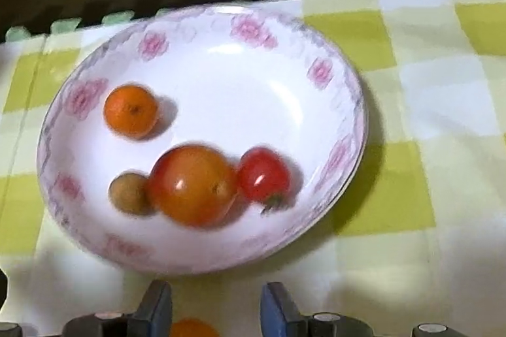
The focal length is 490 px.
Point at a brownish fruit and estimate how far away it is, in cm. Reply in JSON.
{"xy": [129, 192], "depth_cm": 25.3}
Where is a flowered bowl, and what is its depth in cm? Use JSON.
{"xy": [331, 80], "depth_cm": 27.2}
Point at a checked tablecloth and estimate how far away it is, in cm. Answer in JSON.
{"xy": [505, 145], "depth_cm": 25.3}
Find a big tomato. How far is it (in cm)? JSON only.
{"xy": [194, 186], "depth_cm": 23.3}
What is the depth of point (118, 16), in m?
0.375
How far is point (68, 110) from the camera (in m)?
0.293
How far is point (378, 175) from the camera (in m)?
0.263
